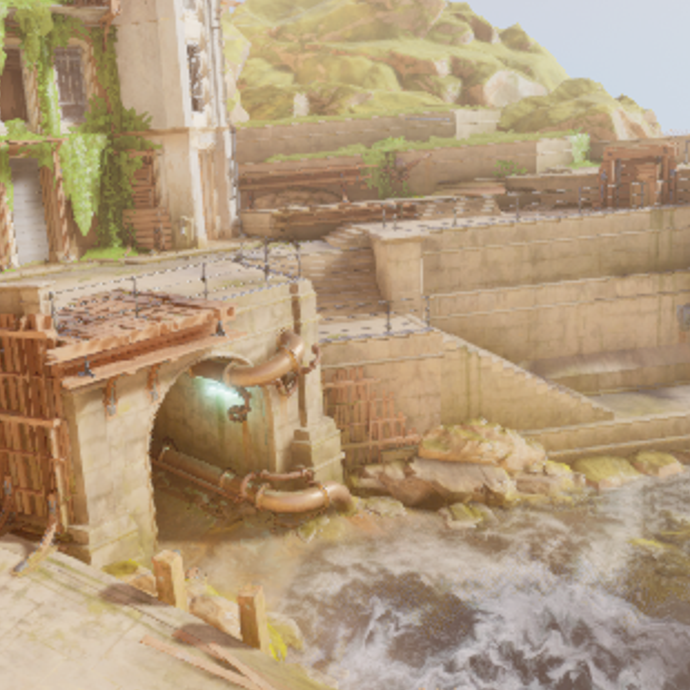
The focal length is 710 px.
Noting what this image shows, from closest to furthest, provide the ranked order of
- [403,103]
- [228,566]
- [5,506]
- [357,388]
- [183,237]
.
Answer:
[5,506]
[228,566]
[357,388]
[183,237]
[403,103]

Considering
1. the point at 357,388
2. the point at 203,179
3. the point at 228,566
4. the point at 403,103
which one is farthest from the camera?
the point at 403,103

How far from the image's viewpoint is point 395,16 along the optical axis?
40.7 m

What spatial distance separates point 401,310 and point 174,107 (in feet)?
36.6

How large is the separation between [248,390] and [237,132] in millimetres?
15440

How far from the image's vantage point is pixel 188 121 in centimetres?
2540

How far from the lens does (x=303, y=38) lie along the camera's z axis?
40.5 metres

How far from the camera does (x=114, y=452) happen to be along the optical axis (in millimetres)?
15195

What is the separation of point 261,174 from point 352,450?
13.5 m

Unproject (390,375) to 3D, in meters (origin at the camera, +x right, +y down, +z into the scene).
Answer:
(1.15, 0.79, 21.12)

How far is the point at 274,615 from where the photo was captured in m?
16.1

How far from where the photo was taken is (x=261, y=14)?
43861 mm

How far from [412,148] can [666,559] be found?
18.3 meters

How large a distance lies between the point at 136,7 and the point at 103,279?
10.6 meters

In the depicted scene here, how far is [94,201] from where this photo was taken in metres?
25.1

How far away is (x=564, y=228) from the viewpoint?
2474cm

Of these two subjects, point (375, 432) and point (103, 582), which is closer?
point (103, 582)

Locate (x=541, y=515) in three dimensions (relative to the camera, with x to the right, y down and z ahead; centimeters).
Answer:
(512, 454, 2115)

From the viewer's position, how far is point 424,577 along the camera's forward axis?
18494mm

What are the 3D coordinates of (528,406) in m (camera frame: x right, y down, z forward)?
(5.19, 1.71, 22.64)

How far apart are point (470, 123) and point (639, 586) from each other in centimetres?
2137

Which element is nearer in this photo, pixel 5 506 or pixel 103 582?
pixel 103 582

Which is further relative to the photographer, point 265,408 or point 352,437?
point 352,437
